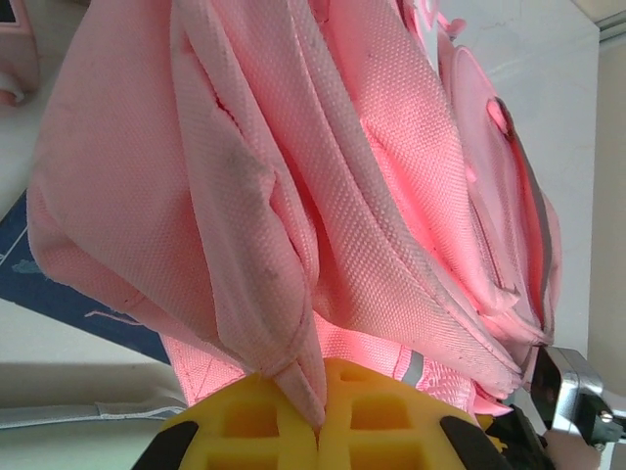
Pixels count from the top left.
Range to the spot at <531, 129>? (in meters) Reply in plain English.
I'd say 0.514m.
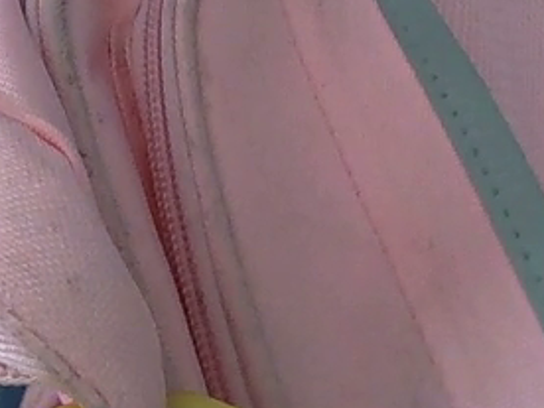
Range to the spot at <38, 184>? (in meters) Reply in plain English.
I'd say 0.086m.
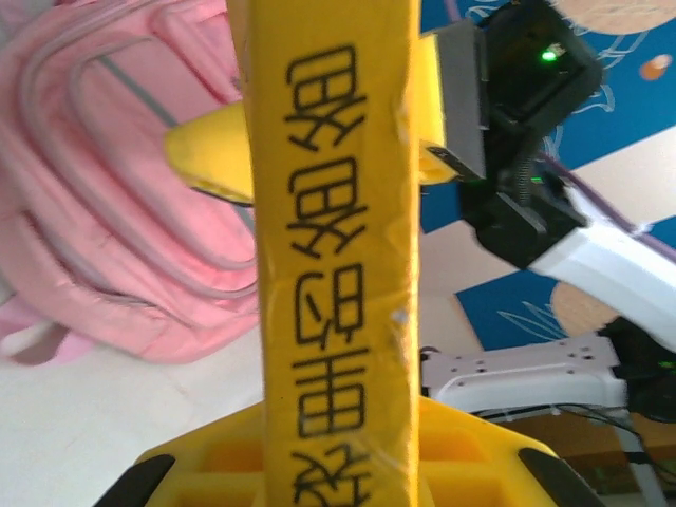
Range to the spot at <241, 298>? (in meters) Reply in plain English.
I'd say 0.411m.
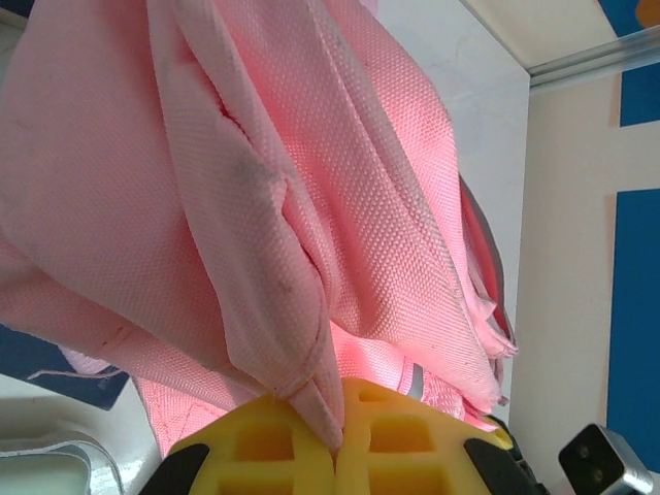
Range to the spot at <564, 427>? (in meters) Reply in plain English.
I'd say 0.659m.
